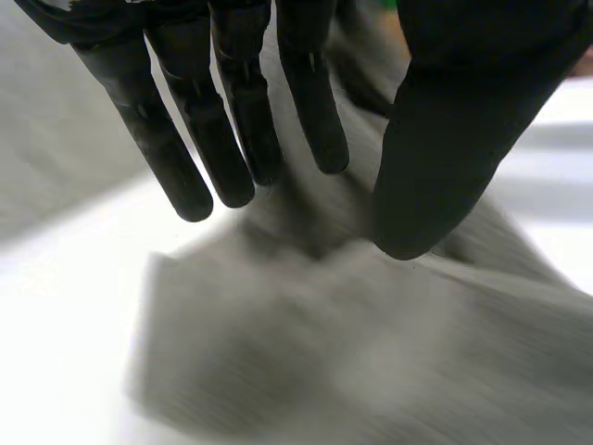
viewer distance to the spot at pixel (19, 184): 59.5 centimetres
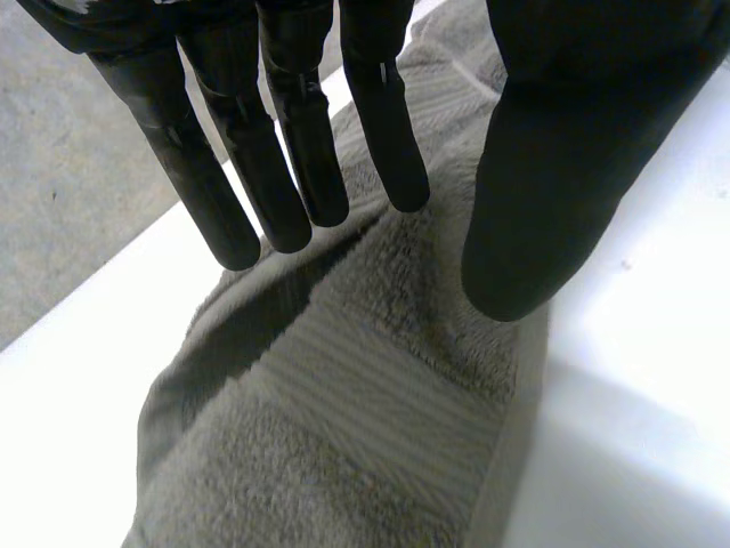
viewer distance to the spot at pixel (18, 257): 54.4 centimetres
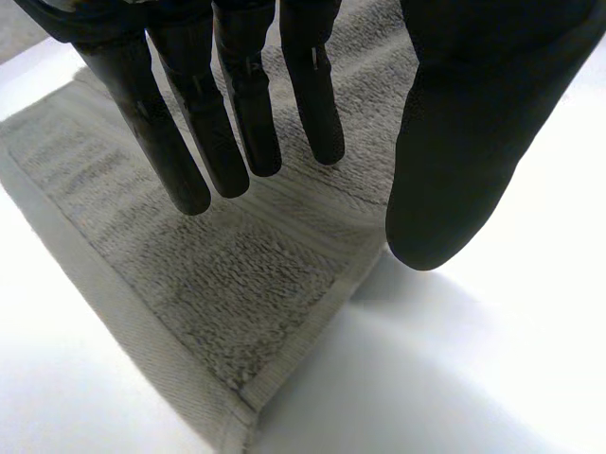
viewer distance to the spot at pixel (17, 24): 59.4 centimetres
